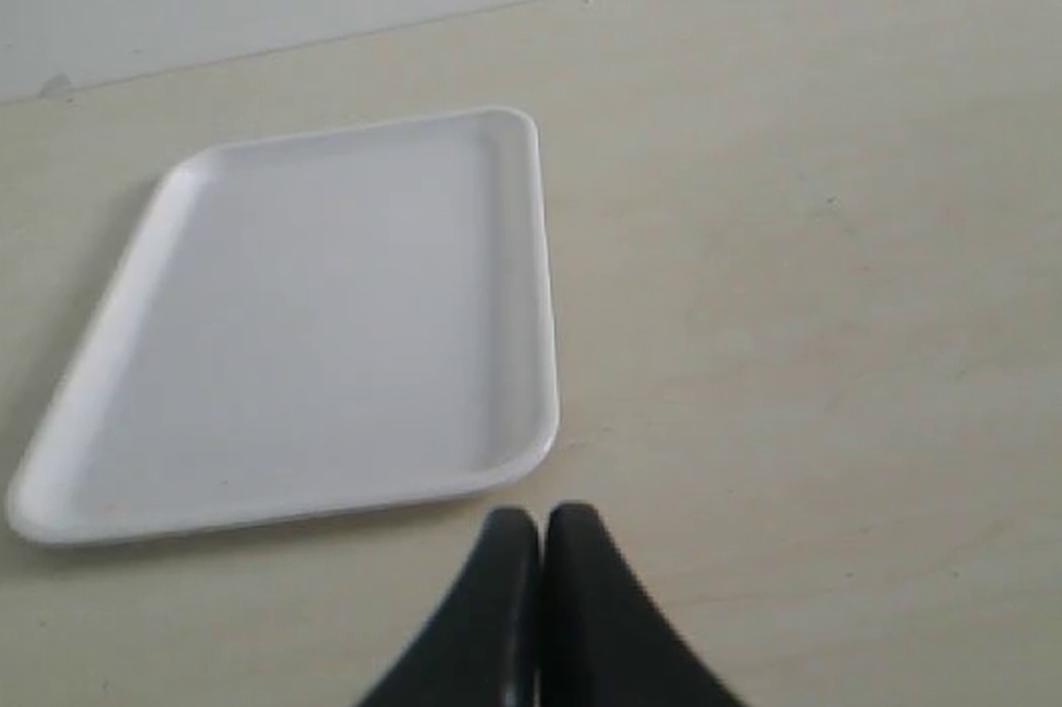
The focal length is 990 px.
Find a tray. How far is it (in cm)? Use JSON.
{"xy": [319, 335], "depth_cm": 40.9}
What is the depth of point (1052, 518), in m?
0.30
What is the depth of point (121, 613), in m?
0.32
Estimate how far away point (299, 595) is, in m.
0.31
